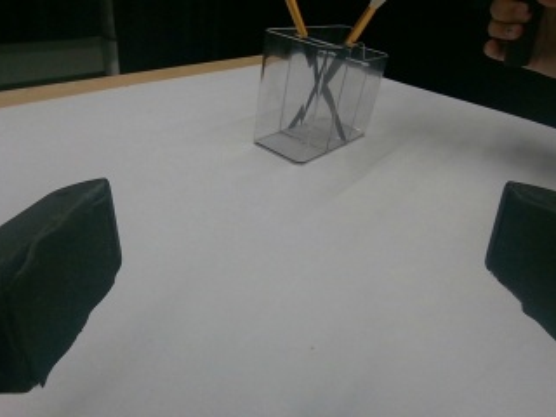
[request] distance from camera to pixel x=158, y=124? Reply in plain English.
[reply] In camera coordinates, pixel x=158, y=124 has a depth of 14.8 inches.
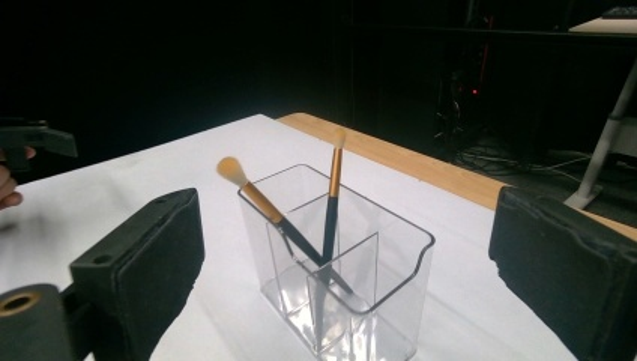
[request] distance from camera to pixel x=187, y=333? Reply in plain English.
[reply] In camera coordinates, pixel x=187, y=333 has a depth of 10.0 inches.
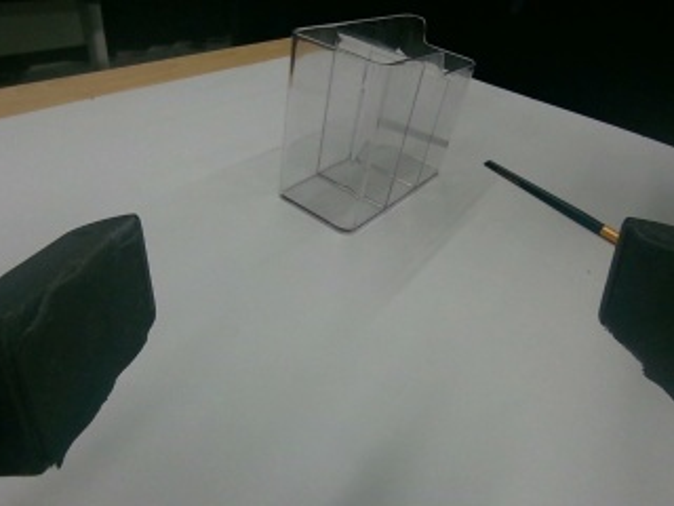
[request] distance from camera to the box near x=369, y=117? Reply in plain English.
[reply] In camera coordinates, the box near x=369, y=117 has a depth of 9.4 inches.
